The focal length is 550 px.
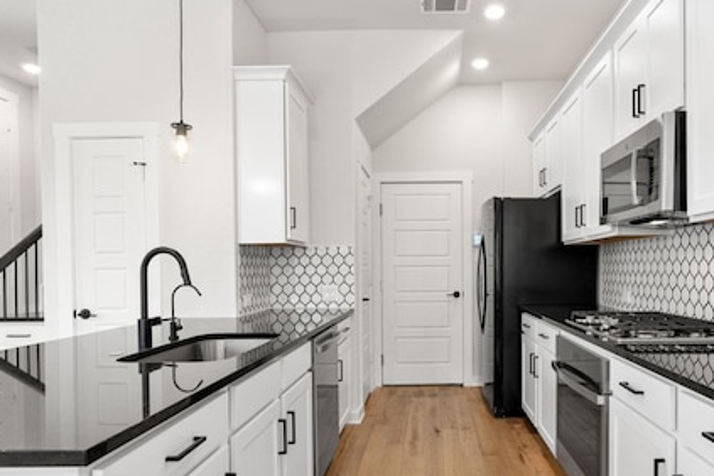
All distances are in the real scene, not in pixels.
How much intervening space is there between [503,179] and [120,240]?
337 centimetres

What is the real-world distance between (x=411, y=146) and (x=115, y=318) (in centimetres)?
311

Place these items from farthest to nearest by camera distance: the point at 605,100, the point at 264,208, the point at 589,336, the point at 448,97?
the point at 448,97, the point at 264,208, the point at 605,100, the point at 589,336

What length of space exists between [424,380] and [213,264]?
270cm

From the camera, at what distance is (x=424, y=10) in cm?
397

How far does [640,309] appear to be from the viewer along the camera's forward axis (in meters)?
3.19

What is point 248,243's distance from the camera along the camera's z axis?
3.73 m

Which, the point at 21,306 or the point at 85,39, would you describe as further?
the point at 21,306

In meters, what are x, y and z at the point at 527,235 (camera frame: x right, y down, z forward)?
(1.34, -0.02, 4.22)

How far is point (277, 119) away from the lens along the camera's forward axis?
12.2 ft

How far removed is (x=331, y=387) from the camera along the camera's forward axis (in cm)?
324

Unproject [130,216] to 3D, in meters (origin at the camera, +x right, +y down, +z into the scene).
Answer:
(-1.43, -0.12, 3.75)

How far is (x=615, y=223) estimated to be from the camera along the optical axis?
2.70 metres

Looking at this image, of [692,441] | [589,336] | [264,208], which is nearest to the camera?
[692,441]

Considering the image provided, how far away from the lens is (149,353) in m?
2.21

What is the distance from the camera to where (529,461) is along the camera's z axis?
10.7 feet

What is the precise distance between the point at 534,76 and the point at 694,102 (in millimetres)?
3356

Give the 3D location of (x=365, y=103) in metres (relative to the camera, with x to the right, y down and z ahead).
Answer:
(0.08, -1.03, 4.39)

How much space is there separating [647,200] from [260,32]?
315cm

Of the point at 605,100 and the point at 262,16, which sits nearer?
the point at 605,100

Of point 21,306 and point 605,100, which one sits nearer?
point 605,100

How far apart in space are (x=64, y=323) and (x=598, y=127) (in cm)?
350

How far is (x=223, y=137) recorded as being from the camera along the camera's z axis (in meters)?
3.75
